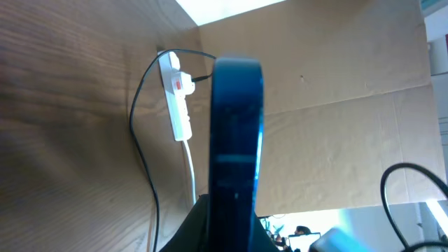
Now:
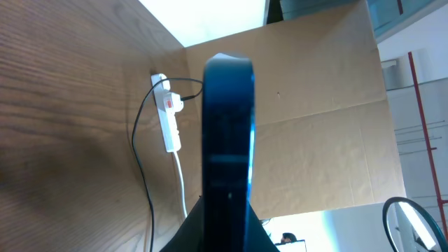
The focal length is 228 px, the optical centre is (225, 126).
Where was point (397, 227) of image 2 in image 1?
[419, 223]
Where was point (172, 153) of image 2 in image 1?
[182, 142]
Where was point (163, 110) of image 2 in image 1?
[171, 92]
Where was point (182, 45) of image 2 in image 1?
[195, 23]
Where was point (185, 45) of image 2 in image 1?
[198, 24]
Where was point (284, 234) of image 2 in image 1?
[298, 227]
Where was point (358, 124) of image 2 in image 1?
[394, 113]
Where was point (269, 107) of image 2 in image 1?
[290, 92]
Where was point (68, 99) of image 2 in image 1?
[43, 72]
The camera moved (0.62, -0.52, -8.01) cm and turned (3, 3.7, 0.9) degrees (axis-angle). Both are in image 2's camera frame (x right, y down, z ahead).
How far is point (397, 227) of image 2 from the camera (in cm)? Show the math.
In image 1: (419, 223)
Lens distortion: small
With the camera's turn undone = (419, 223) rotated by (-3, -3.7, -0.9) degrees = (400, 229)
Shift in x = 400 - 397 = 3 px, too small to triangulate
Depth by eye ~ 305.3 cm
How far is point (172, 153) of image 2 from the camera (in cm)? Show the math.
In image 1: (182, 142)
Lens distortion: small
With the camera's turn undone = (182, 142) rotated by (-3, -3.7, -0.9) degrees = (167, 155)
Shift in x = 167 - 172 = -5 px, too small to triangulate
Depth by eye ~ 63.2 cm
